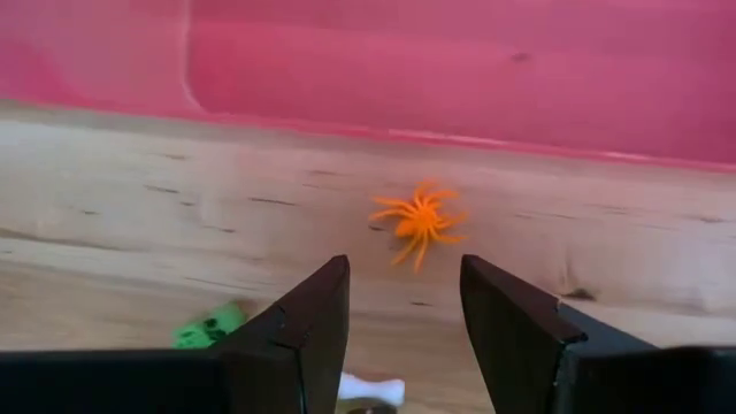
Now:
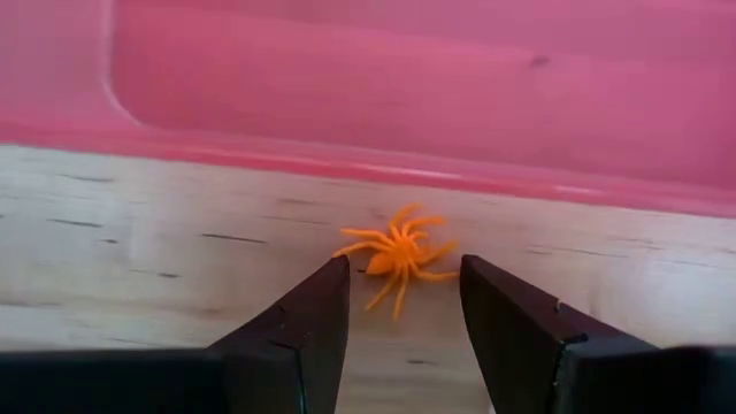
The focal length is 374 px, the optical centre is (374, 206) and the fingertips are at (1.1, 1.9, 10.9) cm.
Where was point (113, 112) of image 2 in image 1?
[184, 100]
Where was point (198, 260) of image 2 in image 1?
[256, 220]
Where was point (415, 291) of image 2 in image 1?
[433, 251]
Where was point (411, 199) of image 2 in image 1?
[429, 172]
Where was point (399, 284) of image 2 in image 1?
[420, 245]
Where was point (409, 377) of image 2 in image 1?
[428, 321]
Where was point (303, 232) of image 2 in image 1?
[341, 200]
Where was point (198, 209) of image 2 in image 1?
[254, 179]
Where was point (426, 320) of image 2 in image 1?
[442, 274]
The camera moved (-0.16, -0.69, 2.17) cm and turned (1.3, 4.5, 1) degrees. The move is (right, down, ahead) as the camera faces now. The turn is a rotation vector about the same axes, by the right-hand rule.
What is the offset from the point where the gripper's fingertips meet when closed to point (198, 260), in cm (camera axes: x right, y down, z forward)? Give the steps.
Match in image 1: (256, 220)
Lens distortion: small
Without the rotation = (256, 220) rotated by (-1.3, -4.5, -1) degrees = (223, 231)
Parallax in y = 231 - 260 = -29 px
Pixels from centre = 231 - 206 = 25 px
Depth = (focal length × move down - pixels from centre × move ahead) / parallax = (374 × (-0.69) - 25 × 2.17) / (-29) = (-258.06 - 54.25) / (-29) = -312.31 / (-29) = 10.8 cm
Right of the camera = (x - centre x) × depth / focal length = (198 - 374) × 10.8 / 374 = -5.1 cm
Down from the camera = (y - centre y) × depth / focal length = (260 - 206) × 10.8 / 374 = 1.6 cm
Offset = (right, down, depth) - fingertips = (-5.1, 1.6, 10.8) - (1.1, 1.9, 10.9) = (-6.2, -0.3, -0.1) cm
Between the fingers? no
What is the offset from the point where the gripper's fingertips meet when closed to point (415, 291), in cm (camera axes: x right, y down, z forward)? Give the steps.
Match in image 1: (433, 251)
Lens distortion: small
Without the rotation = (433, 251) rotated by (-1.3, -4.5, -1) degrees = (404, 258)
Parallax in y = 258 - 291 = -33 px
Pixels from centre = 258 - 206 = 52 px
Depth = (focal length × move down - pixels from centre × move ahead) / parallax = (374 × (-0.69) - 52 × 2.17) / (-33) = (-258.06 - 112.84) / (-33) = -370.9 / (-33) = 11.2 cm
Right of the camera = (x - centre x) × depth / focal length = (415 - 374) × 11.2 / 374 = 1.2 cm
Down from the camera = (y - centre y) × depth / focal length = (291 - 206) × 11.2 / 374 = 2.5 cm
Offset = (right, down, depth) - fingertips = (1.2, 2.5, 11.2) - (1.1, 1.9, 10.9) = (0.1, 0.6, 0.3) cm
Between the fingers? yes
